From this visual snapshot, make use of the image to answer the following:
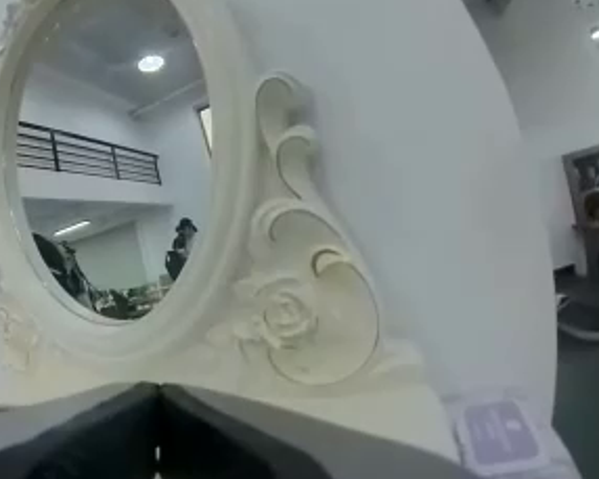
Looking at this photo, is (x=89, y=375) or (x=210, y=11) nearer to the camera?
(x=210, y=11)

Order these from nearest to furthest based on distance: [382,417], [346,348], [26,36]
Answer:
1. [382,417]
2. [346,348]
3. [26,36]

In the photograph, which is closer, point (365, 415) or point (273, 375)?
point (365, 415)

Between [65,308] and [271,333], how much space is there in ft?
1.15

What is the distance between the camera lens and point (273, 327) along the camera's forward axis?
307mm

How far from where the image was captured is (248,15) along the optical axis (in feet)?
1.06

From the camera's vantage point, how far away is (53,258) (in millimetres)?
437

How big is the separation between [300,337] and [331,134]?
7.85 inches

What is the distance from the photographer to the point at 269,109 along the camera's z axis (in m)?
0.31

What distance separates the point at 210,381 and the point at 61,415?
31.2 centimetres

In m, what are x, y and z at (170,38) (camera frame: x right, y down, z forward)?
(-0.152, -0.276, 0.359)

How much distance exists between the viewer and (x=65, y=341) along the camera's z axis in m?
0.37

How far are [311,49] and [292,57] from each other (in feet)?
0.07

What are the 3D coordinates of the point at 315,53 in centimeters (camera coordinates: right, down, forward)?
(2.8, -19.5, 32.3)

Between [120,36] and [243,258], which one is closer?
[243,258]

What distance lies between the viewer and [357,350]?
1.030 ft

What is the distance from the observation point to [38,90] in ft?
1.37

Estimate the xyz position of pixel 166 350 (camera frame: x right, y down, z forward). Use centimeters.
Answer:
(-14.9, 13.6, 34.3)

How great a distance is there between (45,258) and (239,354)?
1.336 feet

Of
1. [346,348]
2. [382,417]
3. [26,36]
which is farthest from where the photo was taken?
[26,36]

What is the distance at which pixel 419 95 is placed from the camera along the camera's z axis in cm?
32.2

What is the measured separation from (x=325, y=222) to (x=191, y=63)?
0.26 meters

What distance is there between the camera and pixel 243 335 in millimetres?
334
